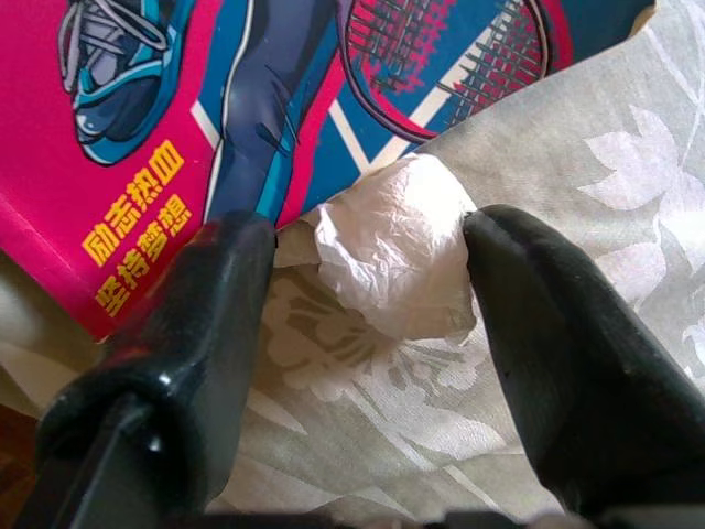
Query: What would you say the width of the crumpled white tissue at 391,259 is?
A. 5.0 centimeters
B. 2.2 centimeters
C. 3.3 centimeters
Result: C
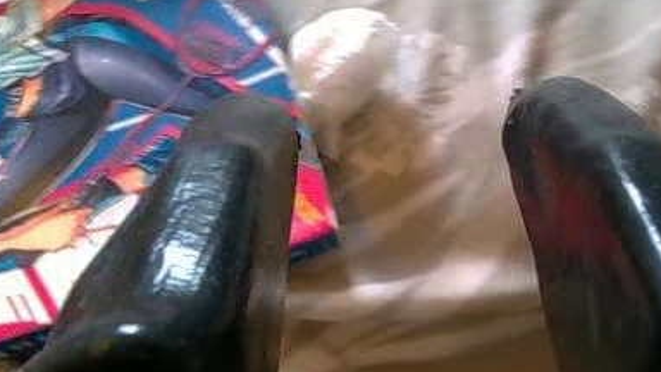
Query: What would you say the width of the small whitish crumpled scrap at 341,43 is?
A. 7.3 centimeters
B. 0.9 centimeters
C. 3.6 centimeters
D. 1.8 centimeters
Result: C
